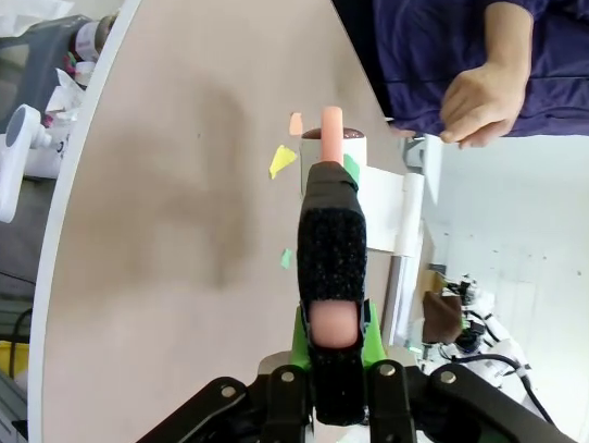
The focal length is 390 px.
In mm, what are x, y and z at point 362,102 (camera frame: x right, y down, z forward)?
(95, -168, 532)

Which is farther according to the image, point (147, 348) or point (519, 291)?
point (519, 291)

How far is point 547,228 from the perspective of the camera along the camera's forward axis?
10.456 ft

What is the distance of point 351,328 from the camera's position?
0.11 meters

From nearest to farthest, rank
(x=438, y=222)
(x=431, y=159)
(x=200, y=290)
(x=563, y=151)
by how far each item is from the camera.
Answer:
(x=200, y=290) < (x=431, y=159) < (x=563, y=151) < (x=438, y=222)

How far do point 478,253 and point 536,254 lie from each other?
0.57 metres

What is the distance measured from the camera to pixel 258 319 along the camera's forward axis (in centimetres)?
33.0

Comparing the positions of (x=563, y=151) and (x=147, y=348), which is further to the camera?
(x=563, y=151)

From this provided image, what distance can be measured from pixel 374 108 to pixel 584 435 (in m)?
3.93

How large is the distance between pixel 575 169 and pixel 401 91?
10.140 ft

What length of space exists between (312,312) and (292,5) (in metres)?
0.30

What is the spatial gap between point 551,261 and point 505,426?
3.86m

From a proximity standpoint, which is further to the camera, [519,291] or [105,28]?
[519,291]

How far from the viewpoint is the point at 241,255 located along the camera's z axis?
0.971 feet

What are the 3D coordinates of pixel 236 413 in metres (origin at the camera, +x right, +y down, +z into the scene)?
(-0.016, 0.050, 0.094)

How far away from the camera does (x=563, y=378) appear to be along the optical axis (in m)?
2.83

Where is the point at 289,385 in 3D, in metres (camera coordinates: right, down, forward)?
(-0.002, 0.045, 0.100)

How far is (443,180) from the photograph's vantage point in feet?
12.22

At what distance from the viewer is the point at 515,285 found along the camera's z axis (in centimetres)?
322.9

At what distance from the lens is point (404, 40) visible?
2.061ft

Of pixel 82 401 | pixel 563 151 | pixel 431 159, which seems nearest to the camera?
pixel 82 401

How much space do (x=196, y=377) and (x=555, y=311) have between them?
3782 millimetres

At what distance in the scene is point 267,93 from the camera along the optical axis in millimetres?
302
